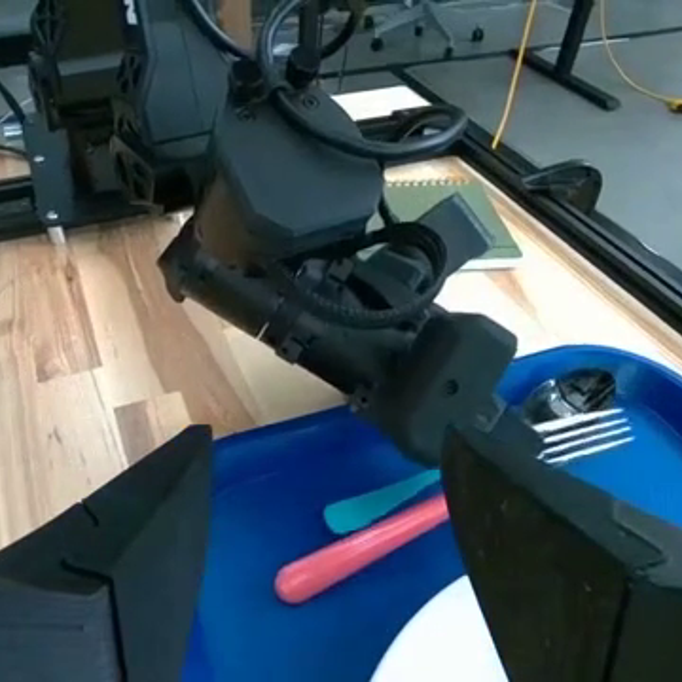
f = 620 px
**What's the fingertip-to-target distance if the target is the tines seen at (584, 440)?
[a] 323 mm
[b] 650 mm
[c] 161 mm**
[a]

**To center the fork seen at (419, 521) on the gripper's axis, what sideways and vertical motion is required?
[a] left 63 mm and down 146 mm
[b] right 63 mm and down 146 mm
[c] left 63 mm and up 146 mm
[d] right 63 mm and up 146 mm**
[b]

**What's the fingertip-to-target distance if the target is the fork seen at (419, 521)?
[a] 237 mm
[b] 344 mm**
[a]

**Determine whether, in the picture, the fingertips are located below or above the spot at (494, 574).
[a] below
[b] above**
[b]

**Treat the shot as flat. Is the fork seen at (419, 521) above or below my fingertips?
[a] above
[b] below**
[b]

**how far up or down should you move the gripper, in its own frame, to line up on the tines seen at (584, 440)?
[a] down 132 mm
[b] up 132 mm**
[a]

